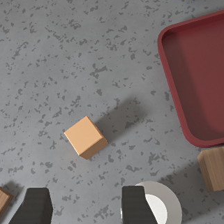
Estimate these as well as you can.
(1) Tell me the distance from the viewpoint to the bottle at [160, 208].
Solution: About 20.7 cm
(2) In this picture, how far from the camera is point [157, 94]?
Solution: About 37.3 cm
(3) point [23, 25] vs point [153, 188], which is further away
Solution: Point [23, 25]
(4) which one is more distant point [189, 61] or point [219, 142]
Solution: Point [189, 61]
